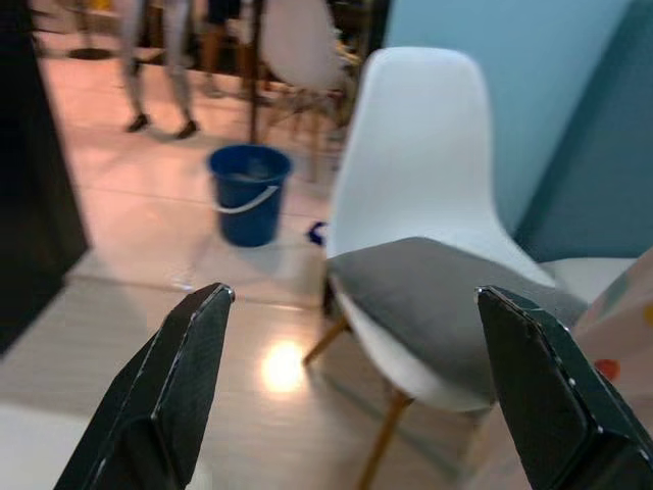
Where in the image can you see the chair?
(418, 143)

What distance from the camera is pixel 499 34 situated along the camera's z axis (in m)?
0.826

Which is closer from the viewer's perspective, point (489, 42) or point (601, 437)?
point (601, 437)

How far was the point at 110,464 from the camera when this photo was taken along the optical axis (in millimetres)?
62

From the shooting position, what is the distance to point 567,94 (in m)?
0.869

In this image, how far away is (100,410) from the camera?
0.069m

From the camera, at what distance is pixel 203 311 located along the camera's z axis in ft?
0.303

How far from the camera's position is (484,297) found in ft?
0.357

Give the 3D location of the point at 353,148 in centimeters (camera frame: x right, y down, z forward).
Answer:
(4.5, -17.4, 76.7)

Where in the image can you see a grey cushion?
[439,296]

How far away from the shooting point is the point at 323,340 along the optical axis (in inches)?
39.13

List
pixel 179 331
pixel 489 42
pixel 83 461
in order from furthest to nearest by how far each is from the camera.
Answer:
1. pixel 489 42
2. pixel 179 331
3. pixel 83 461

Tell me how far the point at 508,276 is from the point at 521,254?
6.18 inches

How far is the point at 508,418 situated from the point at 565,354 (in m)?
0.023

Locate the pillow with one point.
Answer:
(612, 327)

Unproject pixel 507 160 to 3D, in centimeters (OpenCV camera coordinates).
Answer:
(40.1, -18.4, 93.2)

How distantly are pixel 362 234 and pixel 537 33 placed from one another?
0.534 meters

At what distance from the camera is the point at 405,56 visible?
2.495 feet

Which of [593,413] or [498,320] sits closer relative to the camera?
[593,413]

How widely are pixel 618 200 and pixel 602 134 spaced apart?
161mm
